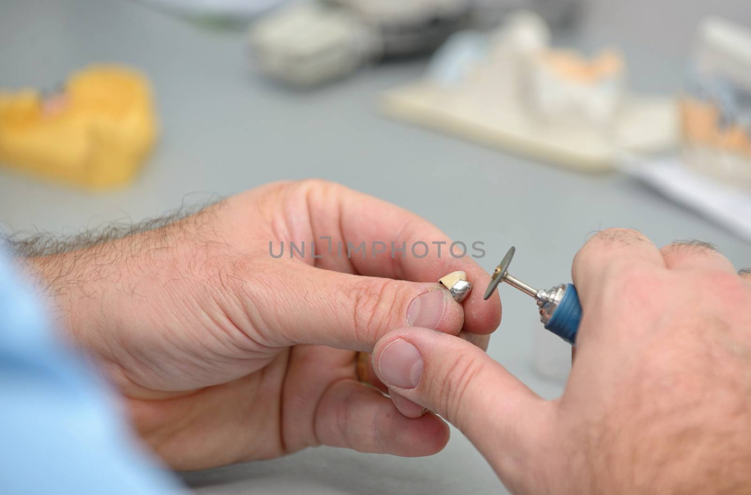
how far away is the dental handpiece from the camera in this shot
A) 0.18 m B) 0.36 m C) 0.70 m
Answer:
B)
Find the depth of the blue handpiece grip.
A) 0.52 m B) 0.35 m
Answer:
B)
